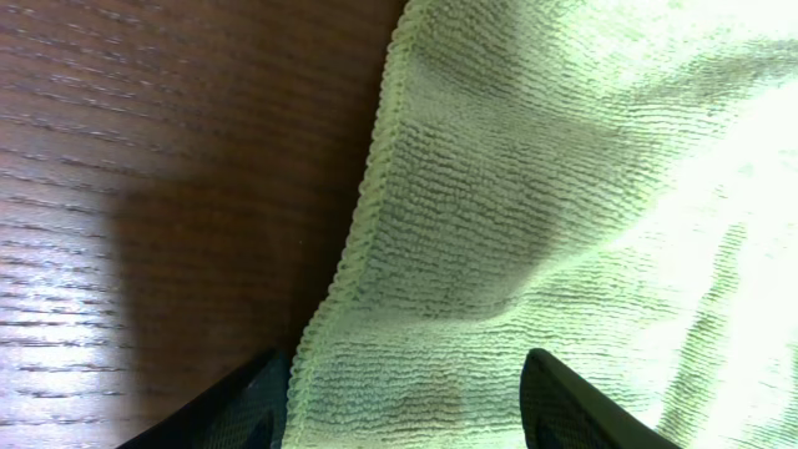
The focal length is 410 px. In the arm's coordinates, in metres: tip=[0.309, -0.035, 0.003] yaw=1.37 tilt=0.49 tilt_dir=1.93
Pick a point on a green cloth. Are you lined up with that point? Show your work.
Green cloth: pixel (575, 228)
Going straight down, the gripper lands at: (374, 339)
Offset right in the image ≈ 0.064 m
Offset up in the image ≈ 0.026 m
Image right, in the arm's axes = (cos(yaw), sin(yaw)) = (cos(1.37), sin(1.37)) = (0.199, 0.980)
Image up, in the arm's axes = (-sin(yaw), cos(yaw)) = (-0.980, 0.199)
Move = offset right × image right + offset up × image up = 0.064 × (0.199, 0.980) + 0.026 × (-0.980, 0.199) = (-0.013, 0.068) m
Goal = tip + move = (0.309, -0.035) + (-0.013, 0.068) = (0.296, 0.033) m
Distance to move = √((-0.013)² + 0.068²) = 0.069 m
Lined up (within 0.02 m)? 0.069 ≥ 0.02, so no
